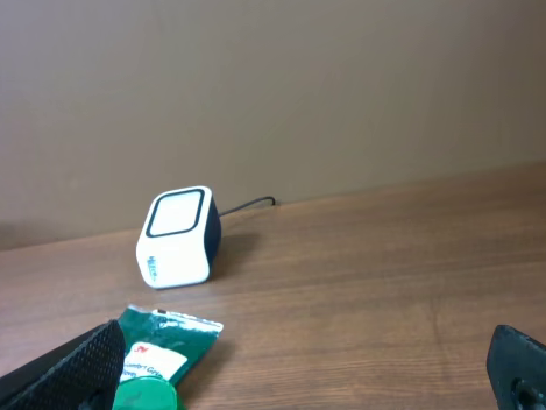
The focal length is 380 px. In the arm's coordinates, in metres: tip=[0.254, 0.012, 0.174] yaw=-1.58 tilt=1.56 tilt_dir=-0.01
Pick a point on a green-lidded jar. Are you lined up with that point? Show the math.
Green-lidded jar: pixel (144, 393)
Going straight down, the gripper lands: below the image
Error right in the image ≈ -0.122 m
Error up in the image ≈ 0.086 m
Image right, in the arm's axes = (cos(yaw), sin(yaw)) = (cos(-1.58), sin(-1.58)) = (-0.009, -1.000)
Image up, in the arm's axes = (-sin(yaw), cos(yaw)) = (1.000, -0.009)
Move = error right × image right + error up × image up = -0.122 × (-0.009, -1.000) + 0.086 × (1.000, -0.009) = (0.087, 0.121) m
Goal = tip + move = (0.254, 0.012) + (0.087, 0.121) = (0.341, 0.133) m
Length of the move = √(0.087² + 0.121²) = 0.149 m
Lined up (within 0.02 m)? 0.149 ≥ 0.02, so no
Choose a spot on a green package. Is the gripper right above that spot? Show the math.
Green package: pixel (171, 338)
Going straight down, the gripper lands: below the image
Error right in the image ≈ -0.162 m
Error up in the image ≈ 0.196 m
Image right, in the arm's axes = (cos(yaw), sin(yaw)) = (cos(-1.58), sin(-1.58)) = (-0.009, -1.000)
Image up, in the arm's axes = (-sin(yaw), cos(yaw)) = (1.000, -0.009)
Move = error right × image right + error up × image up = -0.162 × (-0.009, -1.000) + 0.196 × (1.000, -0.009) = (0.197, 0.160) m
Goal = tip + move = (0.254, 0.012) + (0.197, 0.160) = (0.451, 0.172) m
Length of the move = √(0.197² + 0.160²) = 0.254 m
Lined up (within 0.02 m)? 0.254 ≥ 0.02, so no
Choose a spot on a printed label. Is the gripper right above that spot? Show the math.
Printed label: pixel (150, 360)
Going straight down, the gripper lands: below the image
Error right in the image ≈ -0.170 m
Error up in the image ≈ 0.165 m
Image right, in the arm's axes = (cos(yaw), sin(yaw)) = (cos(-1.58), sin(-1.58)) = (-0.009, -1.000)
Image up, in the arm's axes = (-sin(yaw), cos(yaw)) = (1.000, -0.009)
Move = error right × image right + error up × image up = -0.170 × (-0.009, -1.000) + 0.165 × (1.000, -0.009) = (0.167, 0.169) m
Goal = tip + move = (0.254, 0.012) + (0.167, 0.169) = (0.421, 0.181) m
Length of the move = √(0.167² + 0.169²) = 0.238 m
Lined up (within 0.02 m)? 0.238 ≥ 0.02, so no
